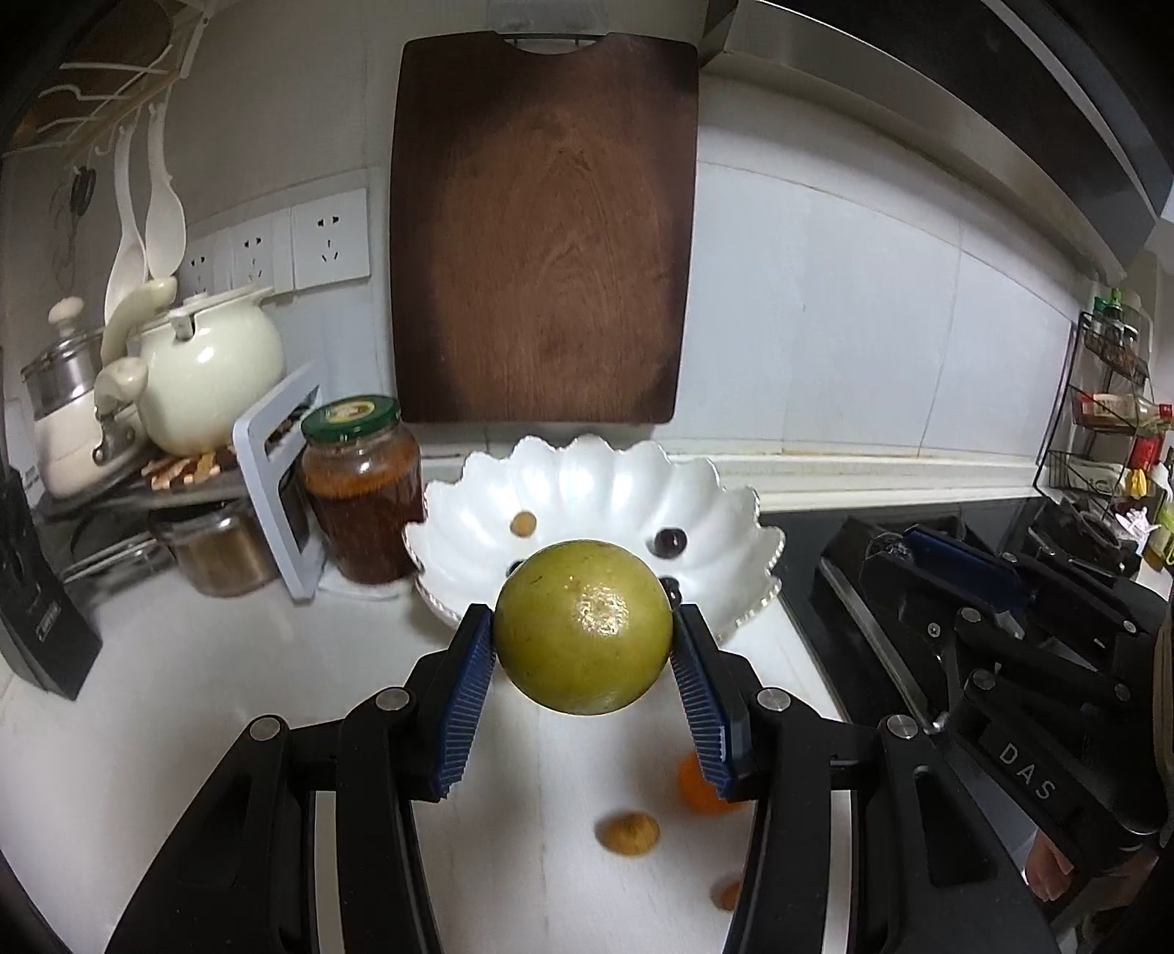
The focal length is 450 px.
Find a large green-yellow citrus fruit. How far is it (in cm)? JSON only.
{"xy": [582, 627], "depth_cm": 9.7}
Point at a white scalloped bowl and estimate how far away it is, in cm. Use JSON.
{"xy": [727, 505], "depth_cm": 39.3}
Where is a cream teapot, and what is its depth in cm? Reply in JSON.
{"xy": [209, 367], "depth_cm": 25.5}
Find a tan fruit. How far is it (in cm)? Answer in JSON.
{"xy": [627, 833], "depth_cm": 18.2}
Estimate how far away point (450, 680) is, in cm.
8.0
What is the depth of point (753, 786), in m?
0.059
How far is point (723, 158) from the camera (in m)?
0.329
